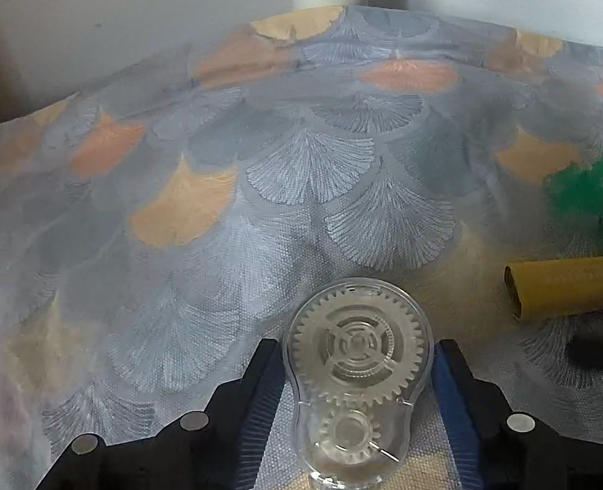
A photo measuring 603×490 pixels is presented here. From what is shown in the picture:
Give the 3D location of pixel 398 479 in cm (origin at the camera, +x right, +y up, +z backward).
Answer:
(2.7, -7.2, -9.8)

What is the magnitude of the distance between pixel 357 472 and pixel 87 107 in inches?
10.31

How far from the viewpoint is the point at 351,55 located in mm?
206

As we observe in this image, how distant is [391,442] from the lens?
0.099 m

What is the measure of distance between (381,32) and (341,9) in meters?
0.028

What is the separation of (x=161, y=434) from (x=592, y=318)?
15.3cm

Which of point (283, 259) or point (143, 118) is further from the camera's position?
point (143, 118)

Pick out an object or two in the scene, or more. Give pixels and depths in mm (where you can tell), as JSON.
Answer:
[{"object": "patterned bedspread", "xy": [296, 183], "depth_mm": 161}, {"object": "clear correction-tape dispenser", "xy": [356, 382]}]

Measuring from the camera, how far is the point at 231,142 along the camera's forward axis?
0.596 feet

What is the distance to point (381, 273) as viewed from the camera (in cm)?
14.2

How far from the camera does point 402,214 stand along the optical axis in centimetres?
15.3

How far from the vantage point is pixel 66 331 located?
0.470 feet

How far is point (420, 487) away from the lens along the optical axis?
95 mm

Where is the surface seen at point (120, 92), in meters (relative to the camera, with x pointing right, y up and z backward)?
(-0.123, 0.099, -0.219)

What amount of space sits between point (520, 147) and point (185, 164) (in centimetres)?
17.7

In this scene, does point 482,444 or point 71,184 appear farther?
point 71,184

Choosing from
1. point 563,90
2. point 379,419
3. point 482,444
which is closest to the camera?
point 482,444

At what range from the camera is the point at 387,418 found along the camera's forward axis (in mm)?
101
